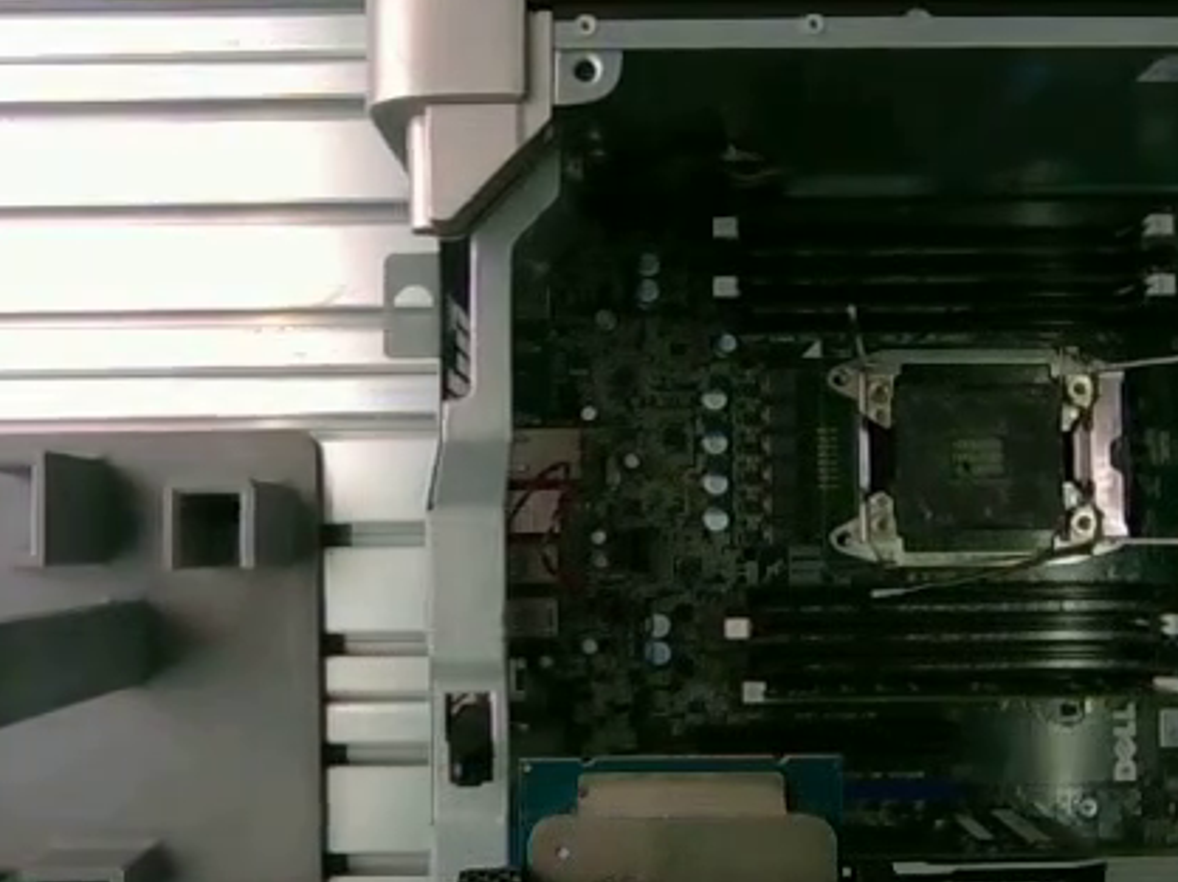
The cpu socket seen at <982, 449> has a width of 8.7 cm.
